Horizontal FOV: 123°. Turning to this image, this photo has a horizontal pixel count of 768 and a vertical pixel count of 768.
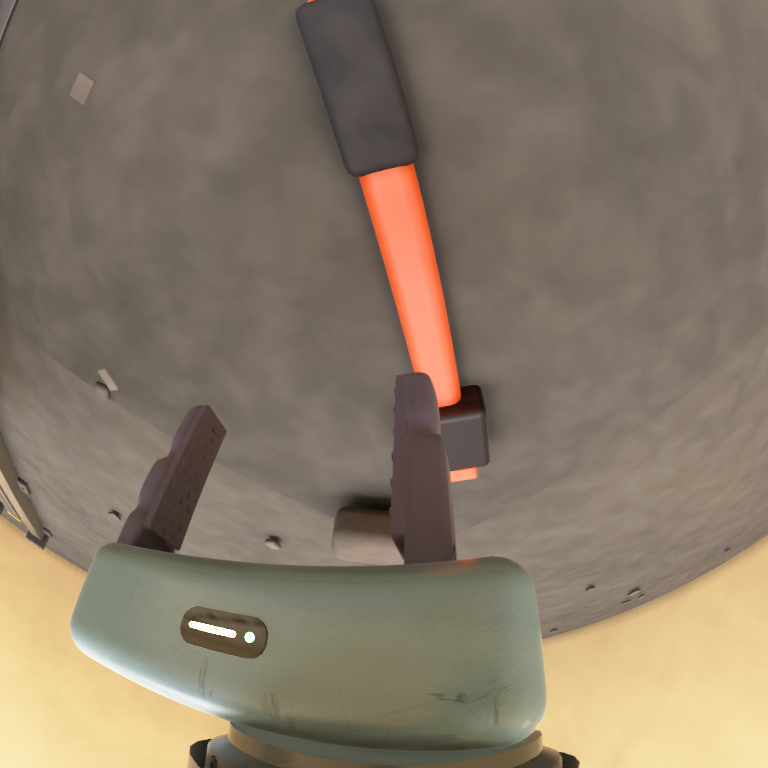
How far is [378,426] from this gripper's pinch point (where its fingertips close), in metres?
0.15

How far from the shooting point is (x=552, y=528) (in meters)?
0.39

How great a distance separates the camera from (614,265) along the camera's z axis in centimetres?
17.2

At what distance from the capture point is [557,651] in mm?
963

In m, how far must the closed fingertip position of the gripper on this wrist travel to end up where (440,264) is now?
0.10

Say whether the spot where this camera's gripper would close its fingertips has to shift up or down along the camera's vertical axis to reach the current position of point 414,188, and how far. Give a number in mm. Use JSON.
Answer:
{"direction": "up", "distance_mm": 92}

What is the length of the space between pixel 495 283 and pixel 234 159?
15.5 centimetres

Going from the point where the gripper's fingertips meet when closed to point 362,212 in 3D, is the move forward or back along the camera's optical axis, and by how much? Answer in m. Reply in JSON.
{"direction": "forward", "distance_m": 0.048}

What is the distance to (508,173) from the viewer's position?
0.485 ft

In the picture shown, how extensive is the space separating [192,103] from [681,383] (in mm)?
383

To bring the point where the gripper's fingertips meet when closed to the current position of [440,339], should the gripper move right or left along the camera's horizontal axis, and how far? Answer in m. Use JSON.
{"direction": "right", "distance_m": 0.027}

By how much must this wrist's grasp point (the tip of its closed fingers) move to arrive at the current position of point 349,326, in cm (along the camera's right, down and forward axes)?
(-2.5, -3.7, 9.3)

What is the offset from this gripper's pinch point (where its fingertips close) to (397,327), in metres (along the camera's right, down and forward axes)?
(0.003, -0.037, 0.092)

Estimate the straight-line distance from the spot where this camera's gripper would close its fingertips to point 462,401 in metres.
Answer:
0.12

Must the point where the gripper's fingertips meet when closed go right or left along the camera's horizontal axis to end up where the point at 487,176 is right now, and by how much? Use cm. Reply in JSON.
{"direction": "right", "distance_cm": 4.6}

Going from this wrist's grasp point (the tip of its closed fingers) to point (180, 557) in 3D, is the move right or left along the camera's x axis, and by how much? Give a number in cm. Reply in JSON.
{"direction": "left", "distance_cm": 4.9}

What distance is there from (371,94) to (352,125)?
16 mm

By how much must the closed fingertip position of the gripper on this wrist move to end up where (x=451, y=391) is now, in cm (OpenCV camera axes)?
(3.7, 0.2, 10.2)

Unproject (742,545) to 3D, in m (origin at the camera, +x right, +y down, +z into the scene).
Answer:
(1.020, 0.460, 0.576)

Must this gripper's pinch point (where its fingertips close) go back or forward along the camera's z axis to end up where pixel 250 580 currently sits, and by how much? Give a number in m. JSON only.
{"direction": "back", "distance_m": 0.063}
